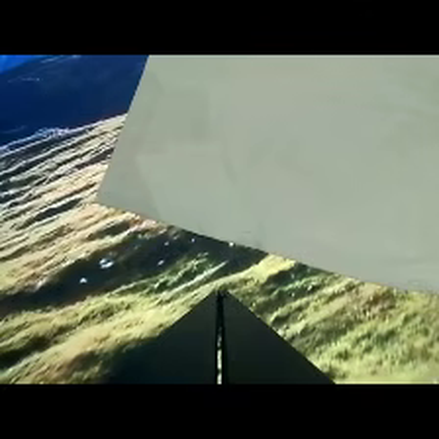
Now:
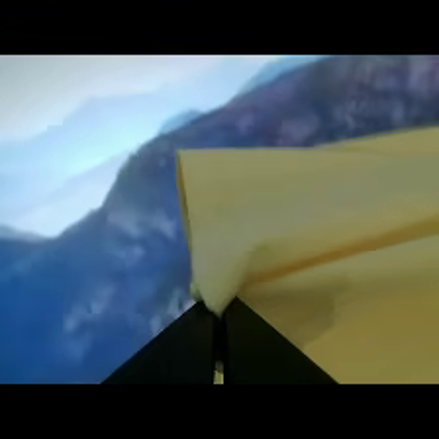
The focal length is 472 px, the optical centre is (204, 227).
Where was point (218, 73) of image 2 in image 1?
out of view
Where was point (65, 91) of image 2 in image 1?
out of view
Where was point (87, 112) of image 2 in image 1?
out of view
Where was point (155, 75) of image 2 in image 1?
out of view
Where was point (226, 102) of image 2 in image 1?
out of view
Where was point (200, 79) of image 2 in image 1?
out of view
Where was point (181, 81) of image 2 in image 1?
out of view
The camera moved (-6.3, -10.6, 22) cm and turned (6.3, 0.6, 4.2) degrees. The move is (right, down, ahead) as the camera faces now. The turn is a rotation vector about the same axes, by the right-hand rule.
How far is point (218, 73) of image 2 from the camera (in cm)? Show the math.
Same point in image 1: out of view, so can't triangulate
Depth by eye ≈ 32.5 cm
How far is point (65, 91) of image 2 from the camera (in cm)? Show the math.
Same point in image 1: out of view, so can't triangulate
Depth by eye ≈ 32.4 cm
